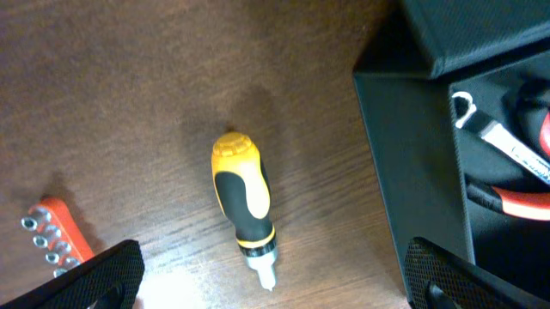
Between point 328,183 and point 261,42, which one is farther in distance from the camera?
point 328,183

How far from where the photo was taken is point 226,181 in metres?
0.145

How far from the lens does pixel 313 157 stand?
0.569ft

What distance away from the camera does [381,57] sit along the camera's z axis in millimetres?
135

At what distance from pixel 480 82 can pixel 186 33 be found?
168mm

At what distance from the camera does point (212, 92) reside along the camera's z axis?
0.159 m

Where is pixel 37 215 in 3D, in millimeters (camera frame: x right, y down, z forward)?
(-144, 37, 166)

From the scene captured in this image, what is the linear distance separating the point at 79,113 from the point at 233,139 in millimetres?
95

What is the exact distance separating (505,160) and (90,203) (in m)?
0.266

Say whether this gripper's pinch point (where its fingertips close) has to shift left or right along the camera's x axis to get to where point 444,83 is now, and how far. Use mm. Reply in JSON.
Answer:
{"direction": "right", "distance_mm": 52}

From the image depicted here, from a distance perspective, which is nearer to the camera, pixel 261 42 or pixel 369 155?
pixel 261 42

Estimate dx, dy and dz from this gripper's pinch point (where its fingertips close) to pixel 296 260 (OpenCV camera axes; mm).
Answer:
(15, 42, 103)

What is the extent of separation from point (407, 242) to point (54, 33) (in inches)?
9.11

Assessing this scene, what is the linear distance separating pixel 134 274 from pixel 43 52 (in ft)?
0.453

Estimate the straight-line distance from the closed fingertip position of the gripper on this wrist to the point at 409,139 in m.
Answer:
0.074

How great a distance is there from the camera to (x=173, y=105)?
0.161m

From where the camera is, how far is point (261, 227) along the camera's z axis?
6.30 inches

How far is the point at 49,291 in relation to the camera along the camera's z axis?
61 mm

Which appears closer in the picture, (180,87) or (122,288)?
(122,288)

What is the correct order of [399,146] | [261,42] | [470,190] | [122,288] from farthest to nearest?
1. [470,190]
2. [261,42]
3. [399,146]
4. [122,288]

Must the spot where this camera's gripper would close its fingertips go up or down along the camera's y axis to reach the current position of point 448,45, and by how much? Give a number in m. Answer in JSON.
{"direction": "up", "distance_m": 0.064}

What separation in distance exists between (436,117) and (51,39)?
0.624 ft

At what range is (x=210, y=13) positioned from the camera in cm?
14.6

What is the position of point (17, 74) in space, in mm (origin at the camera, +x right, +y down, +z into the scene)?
(-144, -45, 154)

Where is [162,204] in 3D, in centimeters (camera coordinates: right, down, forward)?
(-7.4, 3.2, 18.1)

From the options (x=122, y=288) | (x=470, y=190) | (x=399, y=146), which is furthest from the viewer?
(x=470, y=190)

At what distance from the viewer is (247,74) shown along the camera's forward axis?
0.157m
